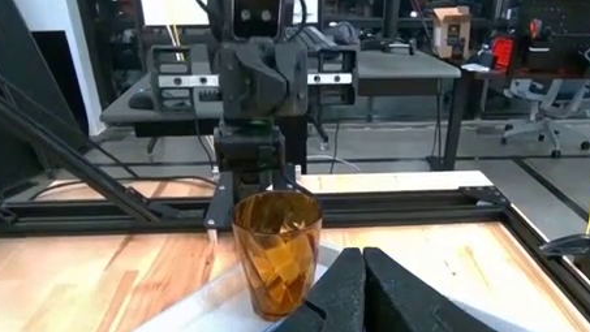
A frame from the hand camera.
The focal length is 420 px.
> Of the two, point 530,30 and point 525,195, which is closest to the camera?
point 530,30
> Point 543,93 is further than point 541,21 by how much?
1.03 meters
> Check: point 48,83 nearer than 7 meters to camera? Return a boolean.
true
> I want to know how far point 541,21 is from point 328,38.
1.23 meters
